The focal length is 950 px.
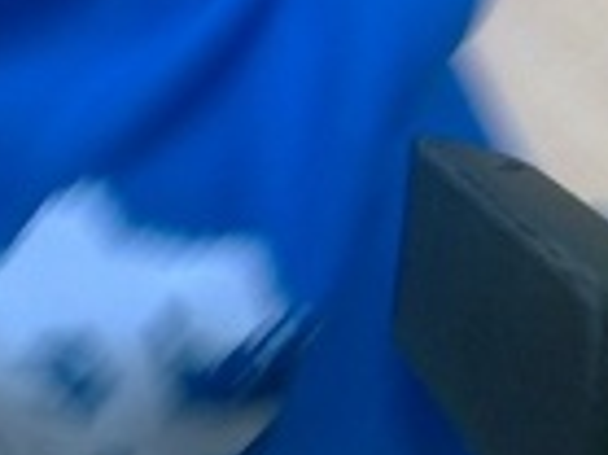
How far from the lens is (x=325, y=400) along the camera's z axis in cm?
14.1

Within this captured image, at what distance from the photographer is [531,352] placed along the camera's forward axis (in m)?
0.085

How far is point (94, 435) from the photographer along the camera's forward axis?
12.9cm

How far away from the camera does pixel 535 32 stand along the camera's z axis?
21.8cm

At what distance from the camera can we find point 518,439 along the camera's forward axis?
0.088 metres

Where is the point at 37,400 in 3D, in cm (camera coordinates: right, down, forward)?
(-3.5, 2.3, 12.5)

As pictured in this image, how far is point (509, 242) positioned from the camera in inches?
3.47

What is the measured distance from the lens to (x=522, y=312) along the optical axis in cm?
8.6

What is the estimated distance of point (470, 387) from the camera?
95 mm

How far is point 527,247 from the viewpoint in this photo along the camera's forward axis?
8.6 centimetres
